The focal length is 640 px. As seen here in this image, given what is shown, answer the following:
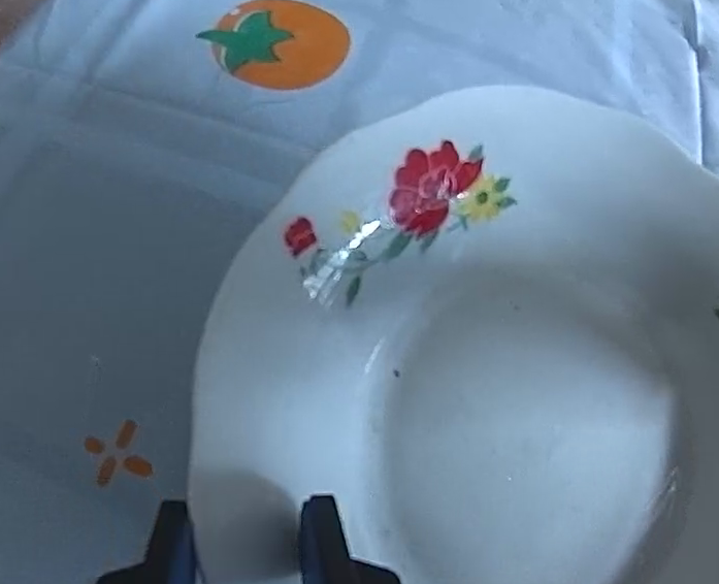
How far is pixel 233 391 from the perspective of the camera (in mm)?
121

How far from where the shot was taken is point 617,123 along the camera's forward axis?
161 mm

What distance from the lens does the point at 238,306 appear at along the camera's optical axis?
12.5 cm

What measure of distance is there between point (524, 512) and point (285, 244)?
0.089 m

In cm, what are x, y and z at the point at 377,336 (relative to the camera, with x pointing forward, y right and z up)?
(15.2, 0.4, -1.1)

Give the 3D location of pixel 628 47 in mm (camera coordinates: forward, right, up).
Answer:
(272, 134, 119)

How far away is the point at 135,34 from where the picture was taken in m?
0.226

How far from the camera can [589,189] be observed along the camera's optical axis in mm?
165

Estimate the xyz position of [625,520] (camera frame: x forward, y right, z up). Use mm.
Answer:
(155, 76, -60)

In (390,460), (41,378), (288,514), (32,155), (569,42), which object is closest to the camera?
(288,514)

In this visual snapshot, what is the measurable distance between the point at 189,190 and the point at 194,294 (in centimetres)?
3.8

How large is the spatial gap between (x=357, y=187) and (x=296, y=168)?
74 millimetres

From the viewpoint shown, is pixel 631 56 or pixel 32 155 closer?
pixel 32 155

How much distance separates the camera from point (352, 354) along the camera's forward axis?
147 mm

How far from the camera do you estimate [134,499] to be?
0.161m

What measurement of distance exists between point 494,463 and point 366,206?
71 mm

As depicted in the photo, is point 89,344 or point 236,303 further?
point 89,344

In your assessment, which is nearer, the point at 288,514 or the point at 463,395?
the point at 288,514

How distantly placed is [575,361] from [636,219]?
0.044 m

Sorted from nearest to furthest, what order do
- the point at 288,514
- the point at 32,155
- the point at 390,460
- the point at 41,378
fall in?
1. the point at 288,514
2. the point at 390,460
3. the point at 41,378
4. the point at 32,155

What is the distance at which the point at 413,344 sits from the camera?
0.156 meters

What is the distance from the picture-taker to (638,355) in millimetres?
169

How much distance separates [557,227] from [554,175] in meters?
0.014
